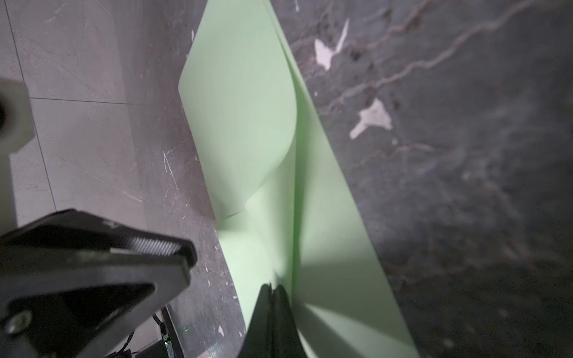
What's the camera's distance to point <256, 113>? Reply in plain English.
The camera is 3.5 in from point <256, 113>.

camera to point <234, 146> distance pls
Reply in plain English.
The depth is 4.2 in.

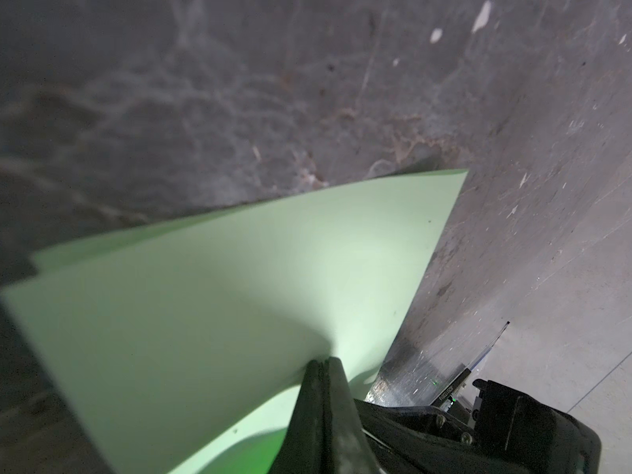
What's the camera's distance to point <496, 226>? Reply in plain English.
The camera is 6.0 in from point <496, 226>.

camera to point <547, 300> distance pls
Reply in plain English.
The depth is 23.3 in.

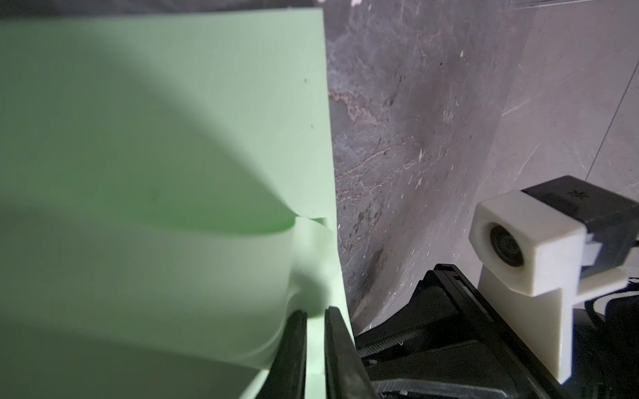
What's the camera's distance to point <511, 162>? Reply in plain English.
The camera is 22.6 in from point <511, 162>.

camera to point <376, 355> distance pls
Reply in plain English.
The depth is 5.4 in.

